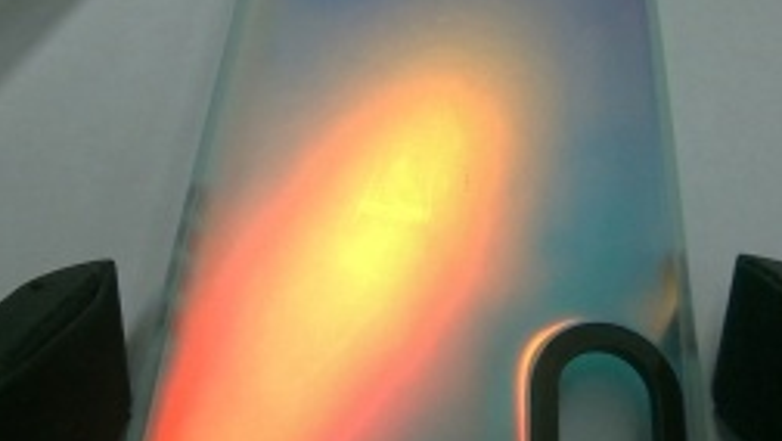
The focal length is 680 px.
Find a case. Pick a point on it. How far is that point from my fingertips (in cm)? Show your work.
Where the fingertips would meet: pixel (408, 293), depth ≈ 11.4 cm
Case: pixel (426, 284), depth ≈ 10.4 cm
Forward = object depth − fingertip depth = 10.4 − 11.4 = -1.0 cm
Right of the fingertips ≈ 0.2 cm
Down from the fingertips ≈ -0.2 cm
Total distance = √(forward² + right² + down²) = √((-1.0)² + 0.2² + (-0.2)²) = 1.0 cm
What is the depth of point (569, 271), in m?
0.105
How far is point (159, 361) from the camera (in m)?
0.100
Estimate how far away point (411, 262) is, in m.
0.106
